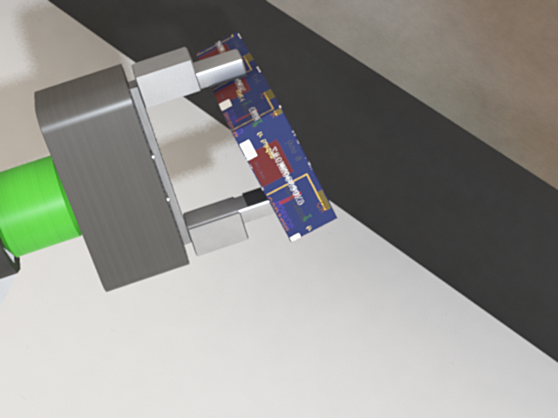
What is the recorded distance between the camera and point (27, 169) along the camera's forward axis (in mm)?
811

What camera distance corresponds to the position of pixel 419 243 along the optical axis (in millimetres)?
1092

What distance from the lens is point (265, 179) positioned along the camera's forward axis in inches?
30.08

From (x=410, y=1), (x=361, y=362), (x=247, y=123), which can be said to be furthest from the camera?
(x=410, y=1)

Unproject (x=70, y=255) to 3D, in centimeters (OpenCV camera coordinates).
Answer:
(-20.1, 4.5, 114.1)

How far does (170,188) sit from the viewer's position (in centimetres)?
83.5

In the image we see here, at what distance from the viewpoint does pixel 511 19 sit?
2.223 metres

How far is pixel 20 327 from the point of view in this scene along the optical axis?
1.104m

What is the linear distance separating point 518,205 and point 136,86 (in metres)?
0.320

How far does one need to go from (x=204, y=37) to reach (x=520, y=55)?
47.29 inches

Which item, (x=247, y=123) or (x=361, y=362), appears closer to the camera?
(x=247, y=123)

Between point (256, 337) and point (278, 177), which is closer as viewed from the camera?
point (278, 177)

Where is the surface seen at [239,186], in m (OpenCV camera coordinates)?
(-0.039, -0.022, 1.175)

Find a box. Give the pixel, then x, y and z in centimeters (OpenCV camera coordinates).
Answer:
(270,145), at (-0.5, -4.0, 75.4)

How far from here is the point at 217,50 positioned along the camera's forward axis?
87.6cm

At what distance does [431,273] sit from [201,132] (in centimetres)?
27.7

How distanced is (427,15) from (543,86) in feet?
0.858

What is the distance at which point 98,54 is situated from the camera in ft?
4.148
